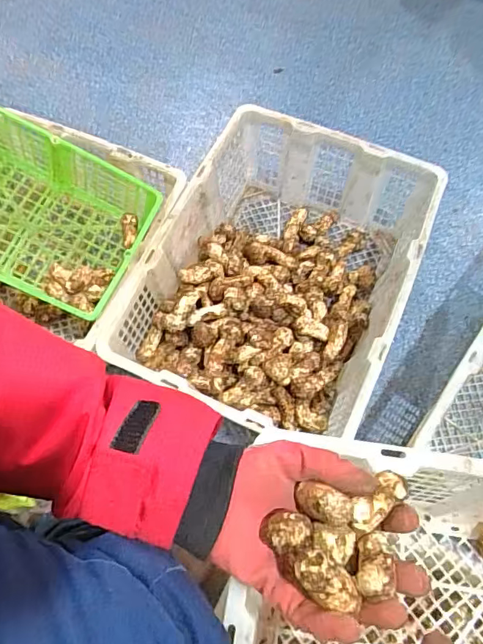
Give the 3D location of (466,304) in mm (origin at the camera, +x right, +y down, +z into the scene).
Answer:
(385, -30, 813)

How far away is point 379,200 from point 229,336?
0.36 meters

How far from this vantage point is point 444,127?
0.97 metres

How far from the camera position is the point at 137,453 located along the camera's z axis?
28.8 cm

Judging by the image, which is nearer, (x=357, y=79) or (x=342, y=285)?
(x=342, y=285)

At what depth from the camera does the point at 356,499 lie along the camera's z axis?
0.31 meters

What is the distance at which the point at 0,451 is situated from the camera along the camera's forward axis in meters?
0.29

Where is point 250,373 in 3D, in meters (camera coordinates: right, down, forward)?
(0.012, 0.071, 0.665)

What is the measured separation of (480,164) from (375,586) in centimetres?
88.4

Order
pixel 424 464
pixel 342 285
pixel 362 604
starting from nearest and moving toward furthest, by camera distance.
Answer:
pixel 362 604 → pixel 424 464 → pixel 342 285

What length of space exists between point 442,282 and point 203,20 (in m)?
0.80

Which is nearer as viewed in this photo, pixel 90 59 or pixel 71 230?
pixel 71 230

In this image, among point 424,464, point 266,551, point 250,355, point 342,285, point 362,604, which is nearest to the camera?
point 362,604

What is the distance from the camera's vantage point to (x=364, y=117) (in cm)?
96.8

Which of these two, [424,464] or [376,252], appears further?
[376,252]

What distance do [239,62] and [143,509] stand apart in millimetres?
1012

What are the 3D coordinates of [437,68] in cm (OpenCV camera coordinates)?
(42.8, -55.5, 104.0)

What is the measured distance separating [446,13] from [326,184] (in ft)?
2.00

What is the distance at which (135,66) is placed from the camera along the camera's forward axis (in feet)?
3.40

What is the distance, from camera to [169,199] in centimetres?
69.2

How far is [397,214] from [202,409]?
24.05 inches

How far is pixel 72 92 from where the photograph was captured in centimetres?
99.7

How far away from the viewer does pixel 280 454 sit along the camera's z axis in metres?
0.32
